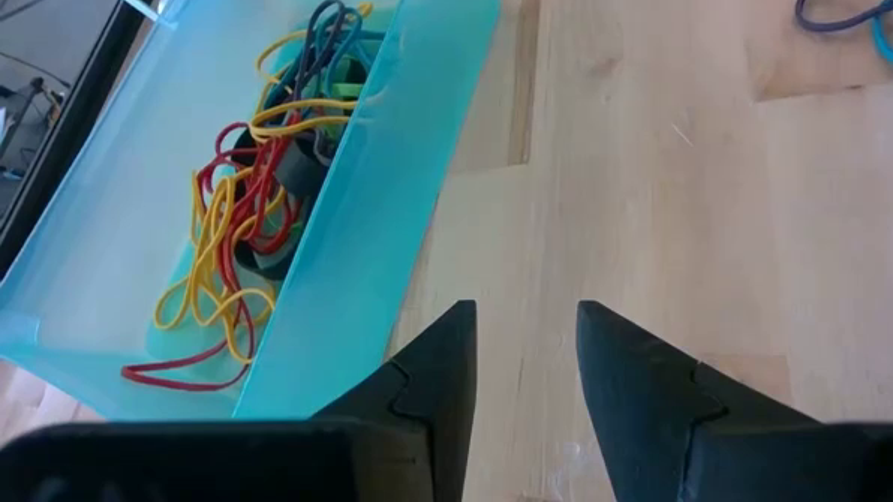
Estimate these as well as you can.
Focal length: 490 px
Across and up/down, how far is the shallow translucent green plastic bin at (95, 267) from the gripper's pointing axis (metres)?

0.272 m to the left, then 0.074 m down.

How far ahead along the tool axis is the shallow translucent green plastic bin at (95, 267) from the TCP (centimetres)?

19.8 cm.

